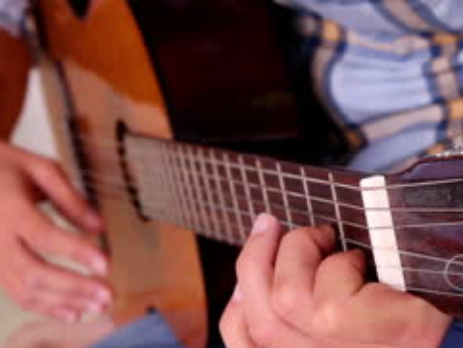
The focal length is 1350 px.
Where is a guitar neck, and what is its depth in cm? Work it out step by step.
Pixel: (239, 191)
Opposite edges: (127, 174), (364, 212)
Apparent size = sqrt((364 - 127)^2 + (212 - 174)^2) = 240 px
Physical size ≈ 15.4 cm
Distance = focal length * physical size / apparent size = 1350 * 15.4 / 240 = 86.6 cm
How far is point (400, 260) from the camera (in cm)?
68.9
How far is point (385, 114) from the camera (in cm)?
98.9
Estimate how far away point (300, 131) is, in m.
1.004
